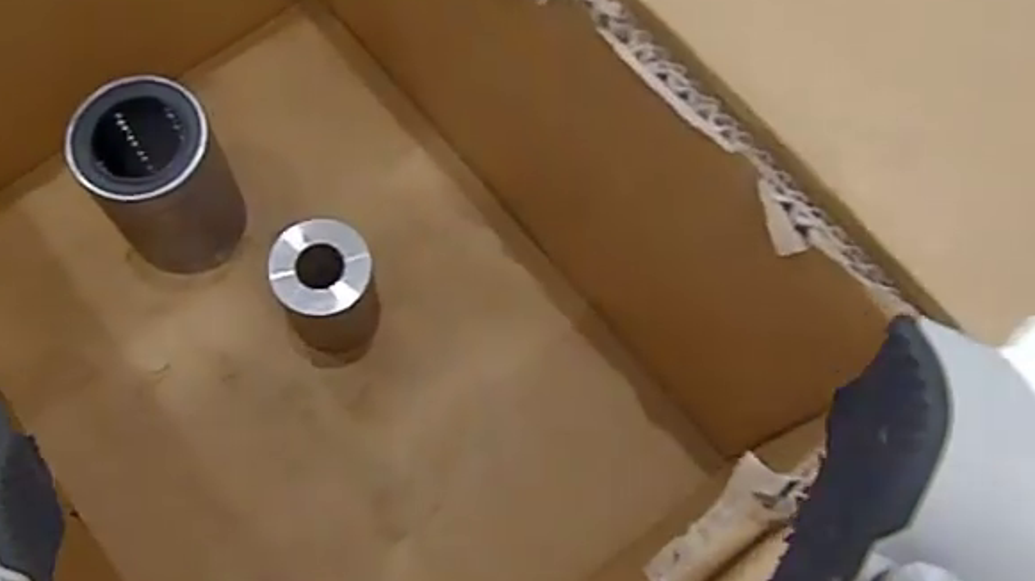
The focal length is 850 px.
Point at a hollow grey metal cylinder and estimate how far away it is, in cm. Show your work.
Location: (191, 212)
Opposite edges: (96, 91), (232, 251)
Size in pixels = √((232 − 96)² + (251 − 91)²) = 210 px
Real size ≈ 7.9 cm
Distance from the camera = focal length × real size ÷ size in pixels = 850 × 7.9 ÷ 210 = 32.0 cm
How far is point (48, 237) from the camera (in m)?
0.36
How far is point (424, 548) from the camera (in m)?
0.33
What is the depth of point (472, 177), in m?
0.38
